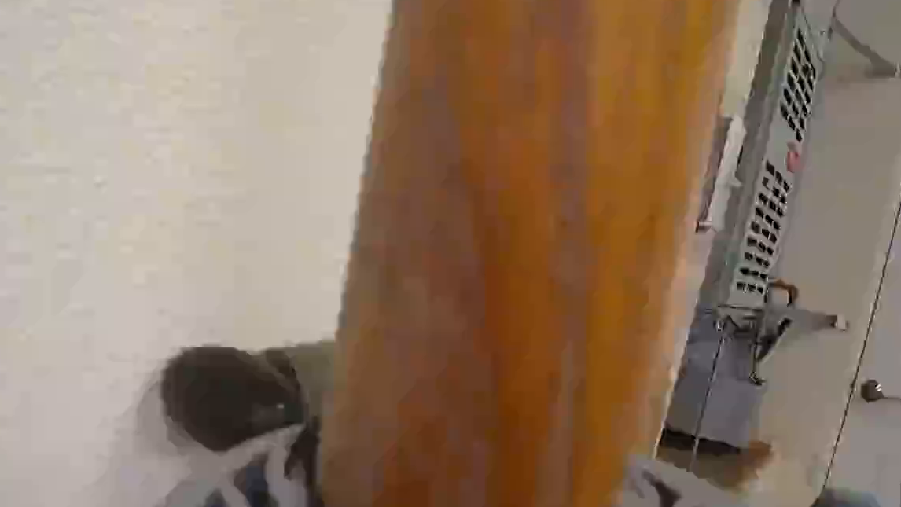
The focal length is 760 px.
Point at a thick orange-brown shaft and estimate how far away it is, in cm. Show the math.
Location: (553, 67)
Edge pixels: (388, 36), (717, 95)
Apparent size = √((717 - 388)² + (95 - 36)²) = 334 px
Real size ≈ 3.8 cm
Distance from the camera = focal length · real size / apparent size = 760 · 3.8 / 334 = 8.6 cm
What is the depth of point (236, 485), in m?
0.098
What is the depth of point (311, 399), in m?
0.279
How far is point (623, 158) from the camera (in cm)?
8.2
